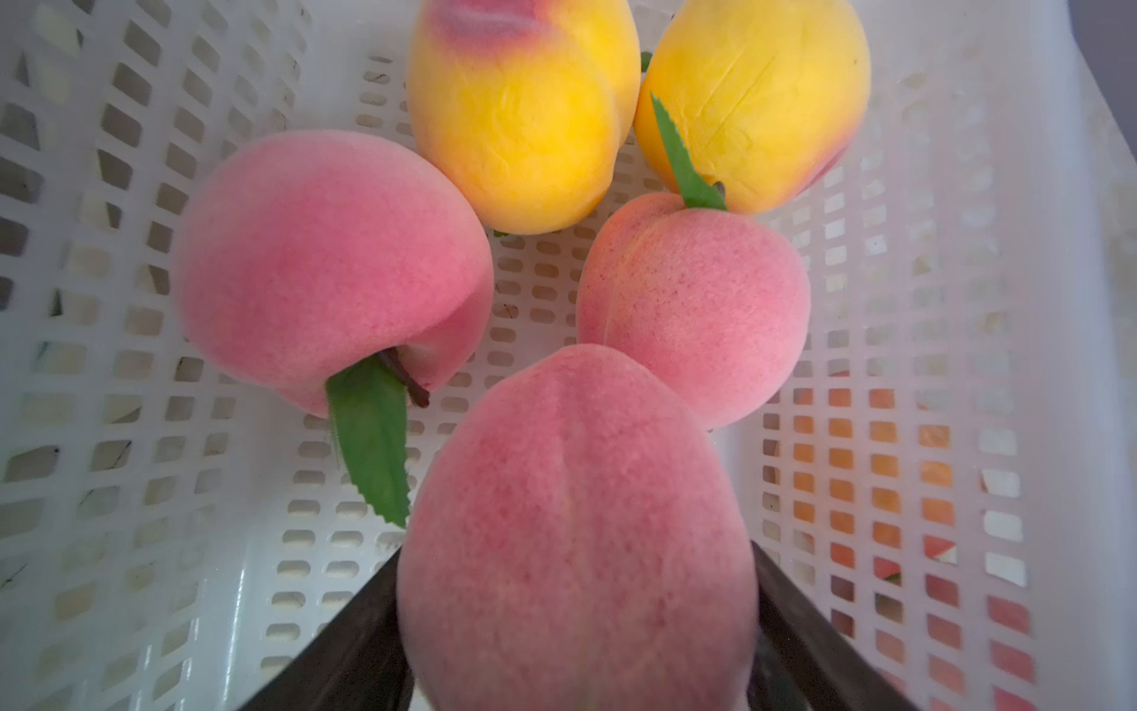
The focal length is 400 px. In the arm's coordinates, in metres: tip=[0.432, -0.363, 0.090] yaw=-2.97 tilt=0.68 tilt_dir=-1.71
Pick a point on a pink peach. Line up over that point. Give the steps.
Pink peach: pixel (575, 540)
Going straight down, the gripper lands at: (572, 567)
Gap right in the image ≈ -0.008 m
Gap up in the image ≈ 0.015 m
Image right, in the arm's axes = (cos(yaw), sin(yaw)) = (cos(-2.97), sin(-2.97)) = (-0.985, -0.171)
Image up, in the arm's axes = (-sin(yaw), cos(yaw)) = (0.171, -0.985)
Move = gap right × image right + gap up × image up = -0.008 × (-0.985, -0.171) + 0.015 × (0.171, -0.985) = (0.010, -0.013) m
Target = tip + move = (0.432, -0.363) + (0.010, -0.013) = (0.442, -0.376) m
Distance to move = √(0.010² + (-0.013)²) = 0.016 m
Lined up to begin with (within 0.02 m)? 0.016 < 0.02, so yes
